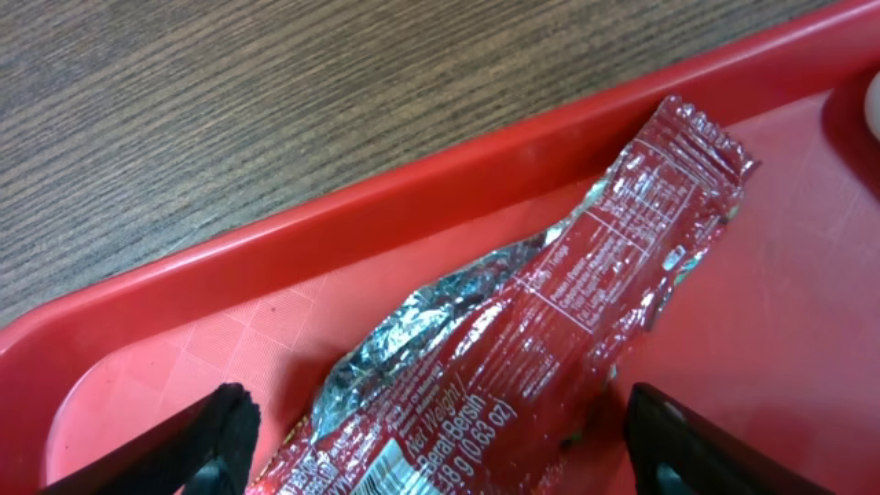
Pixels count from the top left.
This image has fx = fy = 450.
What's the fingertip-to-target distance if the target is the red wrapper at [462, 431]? 8mm
